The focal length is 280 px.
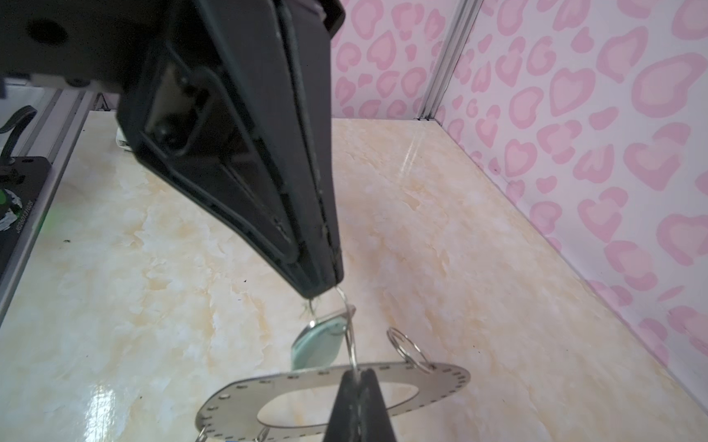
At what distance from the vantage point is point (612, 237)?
43.4 cm

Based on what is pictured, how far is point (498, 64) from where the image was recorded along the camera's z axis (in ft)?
1.93

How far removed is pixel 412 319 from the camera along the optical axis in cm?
33.2

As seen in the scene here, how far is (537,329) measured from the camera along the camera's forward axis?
36.2 centimetres

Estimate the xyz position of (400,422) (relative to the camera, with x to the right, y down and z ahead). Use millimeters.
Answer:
(45, 179, 257)

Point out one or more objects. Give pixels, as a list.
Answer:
- pale mint green key (318, 340)

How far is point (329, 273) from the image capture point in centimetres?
8.3

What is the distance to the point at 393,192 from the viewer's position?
49.0 centimetres

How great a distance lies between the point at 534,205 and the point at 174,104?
2.028ft

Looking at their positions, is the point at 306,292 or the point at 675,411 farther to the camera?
the point at 675,411

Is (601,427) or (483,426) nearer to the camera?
(483,426)

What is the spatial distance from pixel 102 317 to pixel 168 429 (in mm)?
122

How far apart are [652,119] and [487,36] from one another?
0.35 m

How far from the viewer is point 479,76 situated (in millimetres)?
636

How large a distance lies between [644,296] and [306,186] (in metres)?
0.57

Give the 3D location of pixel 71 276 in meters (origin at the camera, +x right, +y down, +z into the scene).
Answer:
(-0.288, 0.053, 0.282)

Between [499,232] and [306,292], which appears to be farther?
[499,232]

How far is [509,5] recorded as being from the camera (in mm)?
557
